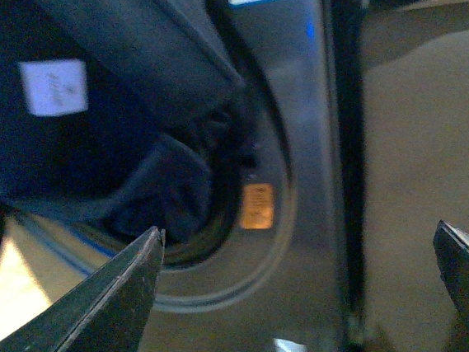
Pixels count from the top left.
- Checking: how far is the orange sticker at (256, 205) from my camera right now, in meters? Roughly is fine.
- 0.37 m
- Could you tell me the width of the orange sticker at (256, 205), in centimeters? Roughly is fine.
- 4 cm
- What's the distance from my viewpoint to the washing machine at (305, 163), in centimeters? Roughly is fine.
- 32 cm
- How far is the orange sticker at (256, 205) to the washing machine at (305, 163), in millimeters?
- 83 mm
